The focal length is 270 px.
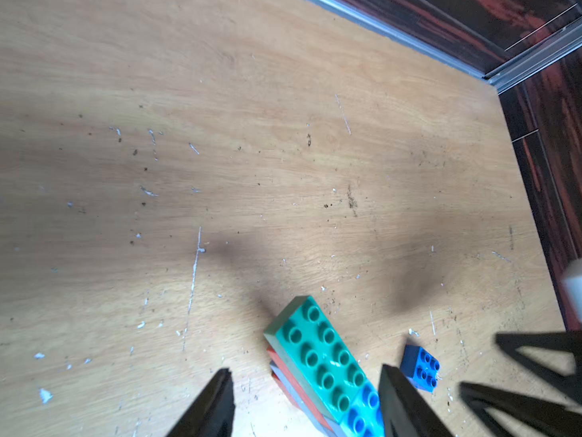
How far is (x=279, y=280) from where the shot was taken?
0.236m

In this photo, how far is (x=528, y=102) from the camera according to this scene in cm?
57.7

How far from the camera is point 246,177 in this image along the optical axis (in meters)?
0.246

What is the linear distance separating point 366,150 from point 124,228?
0.890 ft

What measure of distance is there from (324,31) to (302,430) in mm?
418

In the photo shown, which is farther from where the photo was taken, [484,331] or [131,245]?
[484,331]

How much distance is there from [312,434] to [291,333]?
0.131 meters

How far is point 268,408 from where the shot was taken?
20.7 cm

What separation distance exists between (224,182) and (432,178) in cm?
31.4

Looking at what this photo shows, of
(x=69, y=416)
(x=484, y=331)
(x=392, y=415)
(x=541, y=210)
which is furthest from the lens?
(x=541, y=210)

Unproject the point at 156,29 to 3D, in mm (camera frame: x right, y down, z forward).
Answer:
(-116, -153, 242)

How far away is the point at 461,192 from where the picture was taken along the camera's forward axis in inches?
16.76

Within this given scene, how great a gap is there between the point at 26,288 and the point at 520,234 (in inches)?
27.04

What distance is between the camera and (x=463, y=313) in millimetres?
352

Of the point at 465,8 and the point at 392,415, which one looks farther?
the point at 465,8

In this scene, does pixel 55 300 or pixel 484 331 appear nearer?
pixel 55 300

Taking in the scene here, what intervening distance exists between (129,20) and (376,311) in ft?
1.104

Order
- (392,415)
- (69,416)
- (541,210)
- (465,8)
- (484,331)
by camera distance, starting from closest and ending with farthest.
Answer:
(392,415) → (69,416) → (484,331) → (465,8) → (541,210)

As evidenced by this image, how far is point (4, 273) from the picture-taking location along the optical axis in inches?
6.25

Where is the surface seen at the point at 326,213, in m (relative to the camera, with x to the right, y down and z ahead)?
(0.038, -0.005, 0.281)

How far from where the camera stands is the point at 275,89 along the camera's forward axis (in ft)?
0.950

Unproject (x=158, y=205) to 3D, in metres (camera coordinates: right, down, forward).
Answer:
(-0.099, -0.009, 0.206)

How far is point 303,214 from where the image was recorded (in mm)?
266
